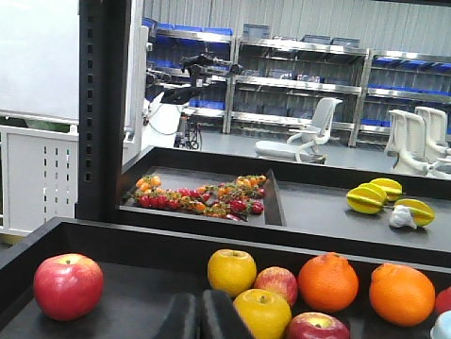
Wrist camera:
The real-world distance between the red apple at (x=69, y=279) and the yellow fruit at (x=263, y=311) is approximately 0.266 m.
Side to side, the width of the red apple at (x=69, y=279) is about 0.091 m.
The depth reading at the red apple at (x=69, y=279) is 0.628 m.
